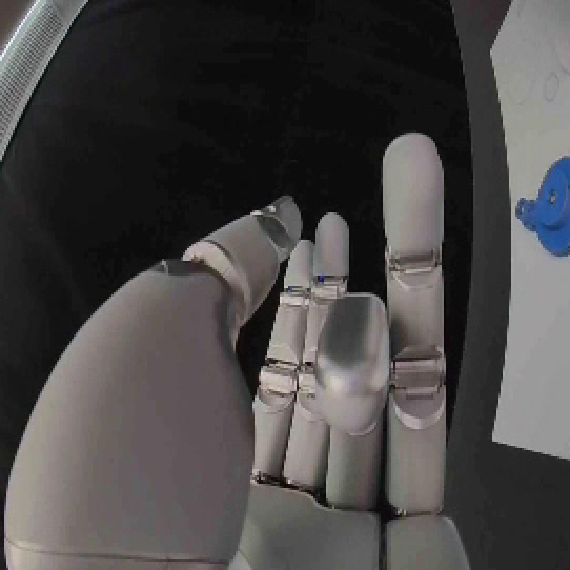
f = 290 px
Estimate the camera's range to point 181,64.

27.5 inches

Estimate, in the real 3D scene, the distance from point 181,64 to point 114,13.

22.9 inches

What depth does the camera see point 59,345 at?

23.2 inches

For point 114,13 and point 68,230, how much farther from the camera is the first?

7.7 inches

How far is point 11,59 from me, looking through this camera?

29.6 inches

Checking: how far is point 32,116 from my camera right now?

33.0 inches

What's the 3D distance point 59,345 to point 36,167?

23.4 inches

What distance is point 36,167 from the camera at?

29.6 inches

